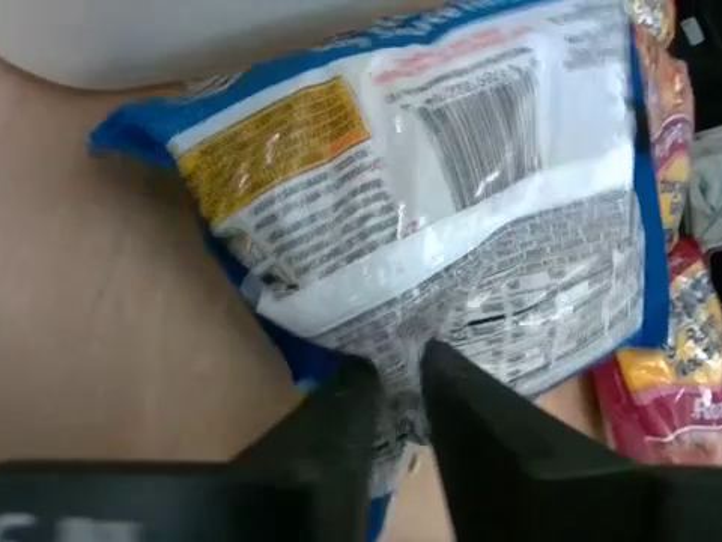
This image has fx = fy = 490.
- How far back from the lens is the spot at (363, 389)? Tell me briefly.
- The spot at (363, 389) sits about 80 millimetres away.
- How far back from the lens is the spot at (232, 440)? Tell me briefly.
- The spot at (232, 440) sits about 98 millimetres away.
- How far back from the lens is the spot at (27, 262)? Tell me briefly.
- The spot at (27, 262) sits about 79 millimetres away.
- How far back from the lens is the spot at (712, 426)? Tell me briefly.
- The spot at (712, 426) sits about 225 millimetres away.
- How far back from the lens is the spot at (498, 321)? Tell me briefly.
- The spot at (498, 321) sits about 107 millimetres away.
- How far back from the lens is the spot at (578, 116)? Tell me briefly.
- The spot at (578, 116) sits about 115 millimetres away.
